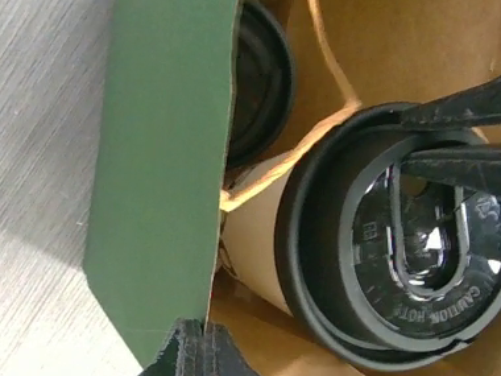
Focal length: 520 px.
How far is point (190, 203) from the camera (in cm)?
14.5
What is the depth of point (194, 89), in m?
0.14
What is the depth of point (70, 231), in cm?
37.3
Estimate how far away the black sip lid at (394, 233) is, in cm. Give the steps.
Actual size ≈ 7.6 cm
Endpoints: (313, 155), (488, 322)
Apparent size = √((488 − 313)² + (322 − 155)²) = 242 px
Depth = focal length × actual size / apparent size = 520 × 7.6 / 242 = 16.3 cm
